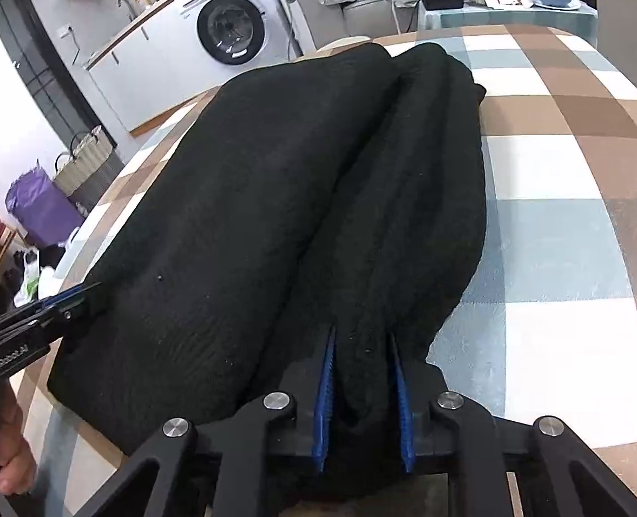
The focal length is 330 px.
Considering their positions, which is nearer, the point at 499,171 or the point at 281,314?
the point at 281,314

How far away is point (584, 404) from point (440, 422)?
7.5cm

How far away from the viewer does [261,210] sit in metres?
0.137

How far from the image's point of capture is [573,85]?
0.202 metres

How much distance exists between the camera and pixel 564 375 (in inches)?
3.78

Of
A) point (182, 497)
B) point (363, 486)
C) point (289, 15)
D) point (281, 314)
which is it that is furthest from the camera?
point (289, 15)

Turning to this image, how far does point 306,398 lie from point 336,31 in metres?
2.135

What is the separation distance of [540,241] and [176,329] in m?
0.168

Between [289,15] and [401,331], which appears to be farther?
[289,15]

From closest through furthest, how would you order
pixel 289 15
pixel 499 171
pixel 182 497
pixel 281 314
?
pixel 182 497
pixel 281 314
pixel 499 171
pixel 289 15

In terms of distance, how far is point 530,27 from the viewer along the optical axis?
1.034 ft

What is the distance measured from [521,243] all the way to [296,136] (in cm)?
12.1

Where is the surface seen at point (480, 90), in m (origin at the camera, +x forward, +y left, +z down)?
(0.221, -0.127, -0.138)

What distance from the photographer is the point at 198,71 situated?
2.200 m

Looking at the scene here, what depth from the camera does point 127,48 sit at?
80.05 inches

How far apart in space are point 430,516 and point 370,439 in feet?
0.139

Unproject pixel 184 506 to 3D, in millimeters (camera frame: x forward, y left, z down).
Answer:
(51, 30, 51)

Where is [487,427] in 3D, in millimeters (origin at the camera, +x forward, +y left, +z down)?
(59, -36, 37)

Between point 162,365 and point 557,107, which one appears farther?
point 557,107

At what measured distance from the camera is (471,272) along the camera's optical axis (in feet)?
0.420

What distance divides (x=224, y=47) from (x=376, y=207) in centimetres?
231.0

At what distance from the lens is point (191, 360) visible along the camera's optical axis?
11.4cm

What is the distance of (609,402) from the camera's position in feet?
0.264
